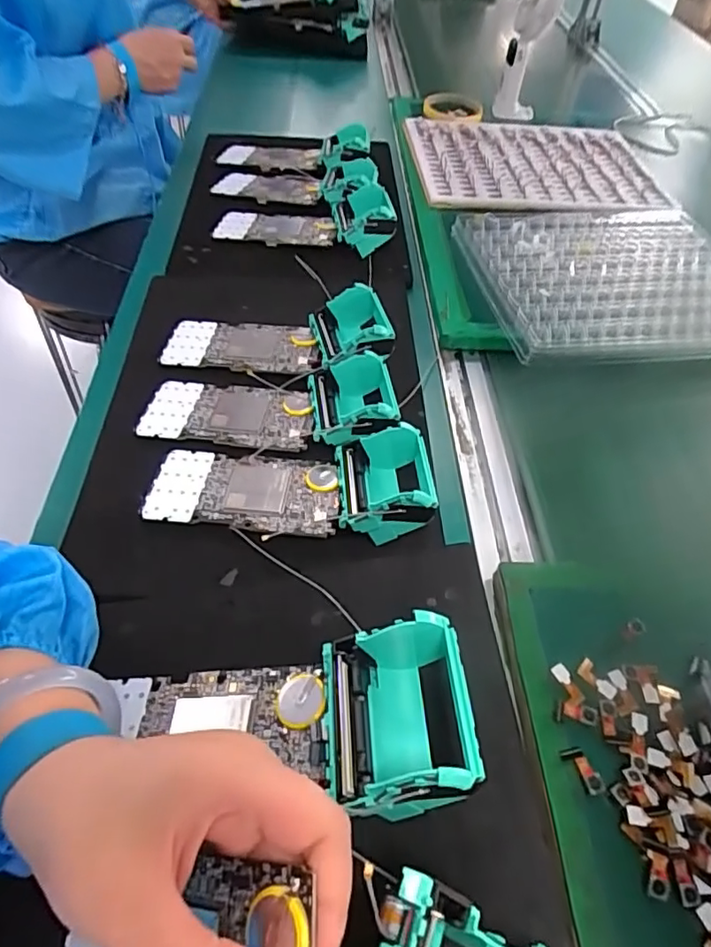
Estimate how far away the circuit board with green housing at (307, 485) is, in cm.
38.7
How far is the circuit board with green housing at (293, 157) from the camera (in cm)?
75.6
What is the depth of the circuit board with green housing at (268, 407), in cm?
43.3
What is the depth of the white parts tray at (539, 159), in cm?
76.6
